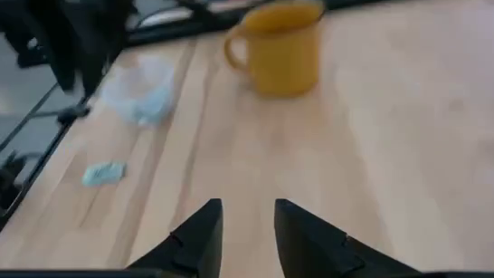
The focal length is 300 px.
Suppose someone mistakenly exchanged the positions of the yellow mug and the pale green packet at (103,173). Would the yellow mug end up on the left or right of the pale green packet at (103,173) from this camera's view?
left
In the camera image, the yellow mug is present on which side of the pale green packet at (103,173): right or left?
right
Scanning this photo from top to bottom, which do you reach first, the pale green packet at (103,173) or the yellow mug?
the yellow mug
